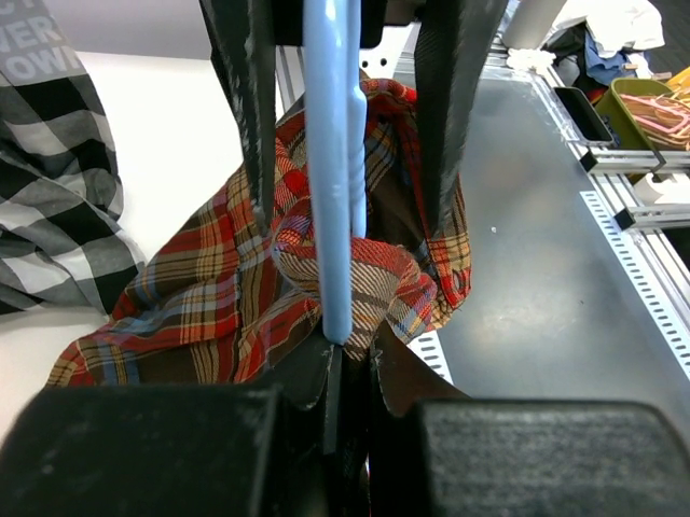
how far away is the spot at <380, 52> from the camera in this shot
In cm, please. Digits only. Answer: 42.3
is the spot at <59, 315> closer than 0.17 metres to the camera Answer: nope
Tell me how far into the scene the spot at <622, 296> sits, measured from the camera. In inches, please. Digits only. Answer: 23.1
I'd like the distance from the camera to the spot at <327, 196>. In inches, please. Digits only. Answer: 3.3
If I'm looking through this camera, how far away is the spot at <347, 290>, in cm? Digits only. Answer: 9.6
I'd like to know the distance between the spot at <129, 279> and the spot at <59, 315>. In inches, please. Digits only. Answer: 3.1
